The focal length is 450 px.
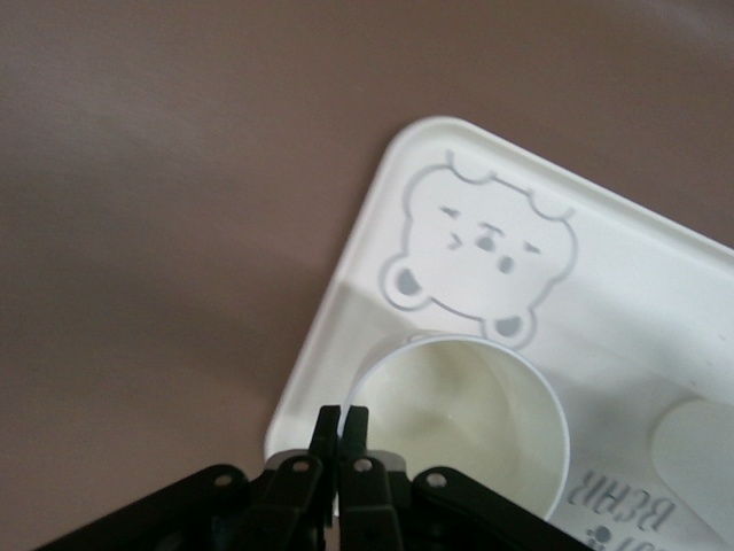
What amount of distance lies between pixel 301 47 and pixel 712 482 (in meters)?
0.332

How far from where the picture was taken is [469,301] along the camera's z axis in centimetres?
24.9

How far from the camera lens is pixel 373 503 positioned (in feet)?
0.319

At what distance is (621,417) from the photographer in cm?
26.1

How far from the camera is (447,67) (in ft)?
0.792

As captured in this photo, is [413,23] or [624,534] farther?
[624,534]

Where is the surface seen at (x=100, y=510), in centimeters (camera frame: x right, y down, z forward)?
(-15.0, 12.7, 24.4)

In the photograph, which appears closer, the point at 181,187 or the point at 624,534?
the point at 181,187

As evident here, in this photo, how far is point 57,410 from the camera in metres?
0.239

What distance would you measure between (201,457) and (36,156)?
0.182m

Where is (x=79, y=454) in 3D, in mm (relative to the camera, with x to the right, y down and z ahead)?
(-159, 95, 241)

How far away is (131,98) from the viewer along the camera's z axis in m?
0.230

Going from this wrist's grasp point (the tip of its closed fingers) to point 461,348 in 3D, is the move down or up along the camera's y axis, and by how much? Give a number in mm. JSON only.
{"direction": "up", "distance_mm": 27}

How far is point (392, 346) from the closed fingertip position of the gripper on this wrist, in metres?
0.079

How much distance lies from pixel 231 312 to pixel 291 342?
3.7cm

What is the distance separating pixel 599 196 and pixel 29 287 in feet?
1.027

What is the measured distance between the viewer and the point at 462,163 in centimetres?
24.2

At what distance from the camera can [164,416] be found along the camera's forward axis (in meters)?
0.243

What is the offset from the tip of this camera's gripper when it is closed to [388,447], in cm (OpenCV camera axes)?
(2.0, 2.6, 7.1)

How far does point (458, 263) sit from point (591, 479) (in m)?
0.153

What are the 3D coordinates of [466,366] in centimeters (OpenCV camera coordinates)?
(4.9, 4.5, 22.9)

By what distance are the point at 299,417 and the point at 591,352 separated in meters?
0.171

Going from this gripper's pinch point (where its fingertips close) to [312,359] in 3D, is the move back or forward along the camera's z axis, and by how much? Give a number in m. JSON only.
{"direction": "forward", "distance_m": 0.078}

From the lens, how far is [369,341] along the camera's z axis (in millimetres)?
246
